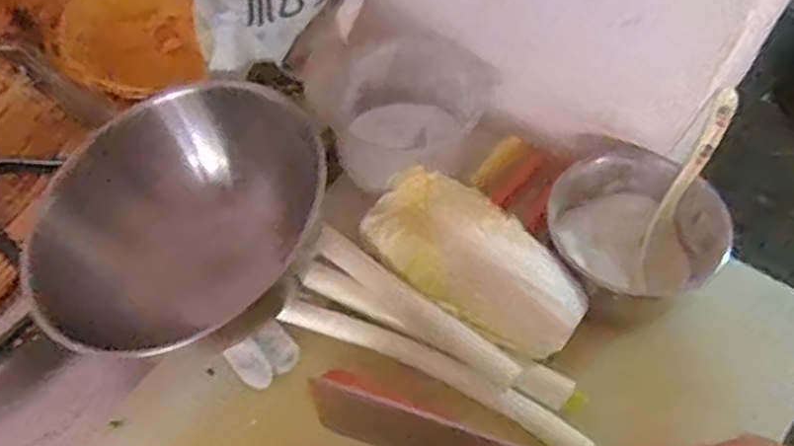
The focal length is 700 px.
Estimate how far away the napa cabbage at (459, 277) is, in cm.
55.1
